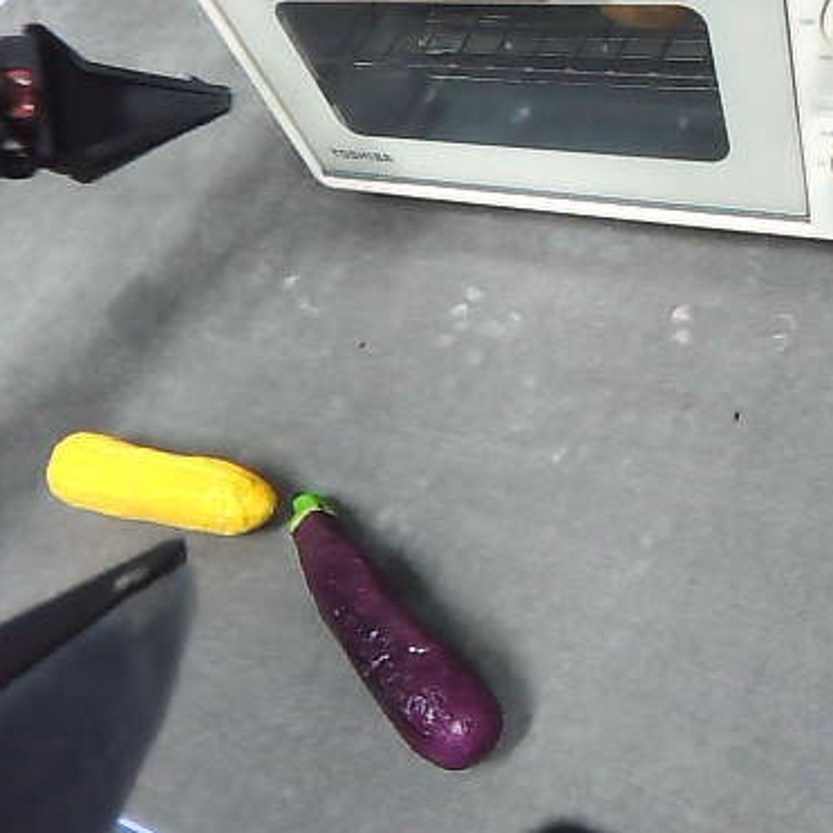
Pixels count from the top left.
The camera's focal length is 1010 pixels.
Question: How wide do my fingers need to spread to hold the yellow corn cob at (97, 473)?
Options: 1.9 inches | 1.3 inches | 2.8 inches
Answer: 1.3 inches

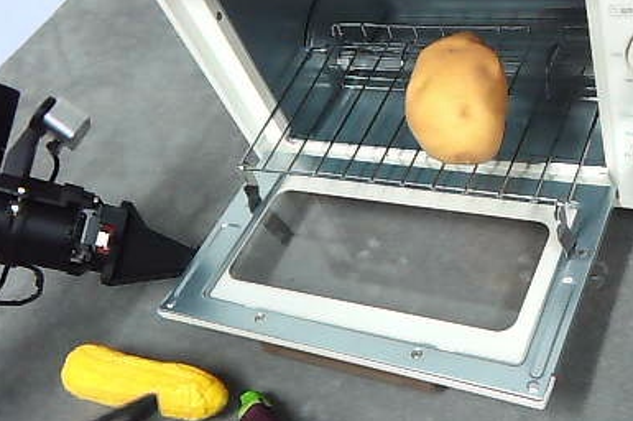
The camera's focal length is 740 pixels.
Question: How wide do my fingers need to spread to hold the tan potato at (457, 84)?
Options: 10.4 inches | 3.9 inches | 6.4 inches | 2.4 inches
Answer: 2.4 inches

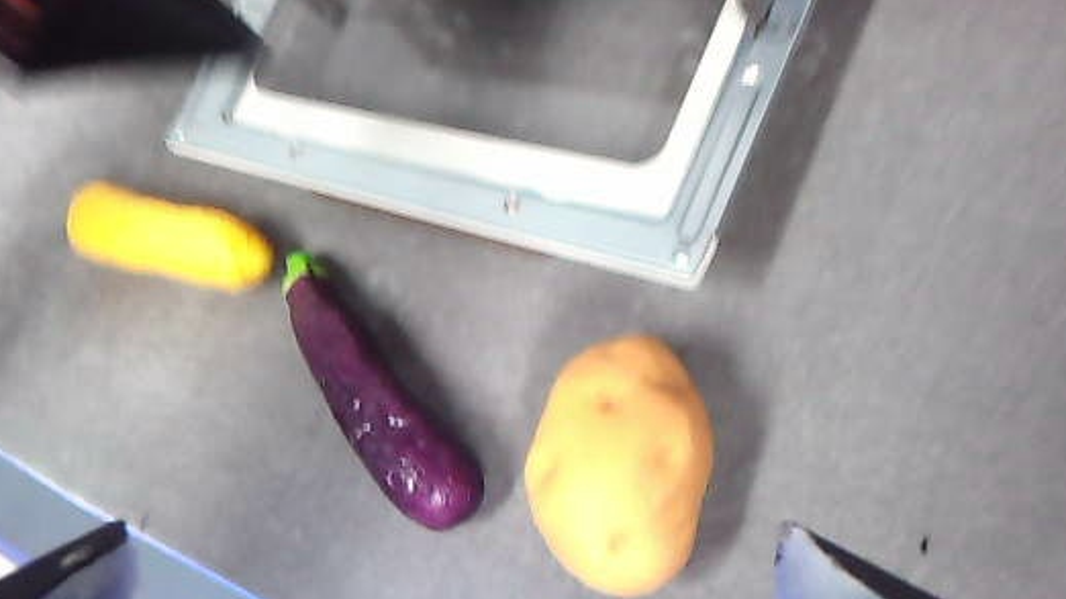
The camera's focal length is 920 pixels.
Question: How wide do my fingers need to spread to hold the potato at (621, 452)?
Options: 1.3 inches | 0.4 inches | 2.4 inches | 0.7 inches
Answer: 2.4 inches

